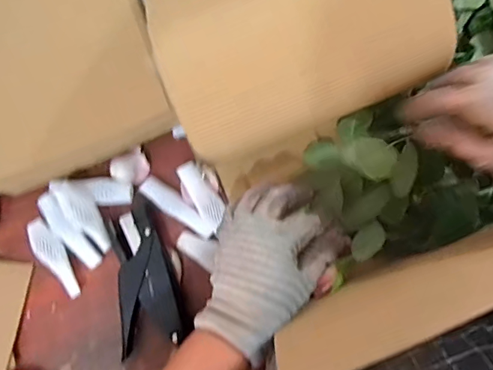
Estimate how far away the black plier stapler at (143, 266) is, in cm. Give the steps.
Edges: (137, 193), (123, 361)
True span: about 17.5 cm
Span in pixels = sqrt((137 - 123)^2 + (361 - 193)^2) = 169 px
Focal length: about 450 px
Distance from the camera = focal length * true span / span in pixels = 450 * 17.5 / 169 = 46.6 cm
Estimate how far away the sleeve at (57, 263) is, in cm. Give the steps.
Edges: (26, 228), (80, 290)
True span: about 8.7 cm
Span in pixels = sqrt((80 - 26)^2 + (290 - 228)^2) = 82 px
Distance from the camera = focal length * true span / span in pixels = 450 * 8.7 / 82 = 47.7 cm
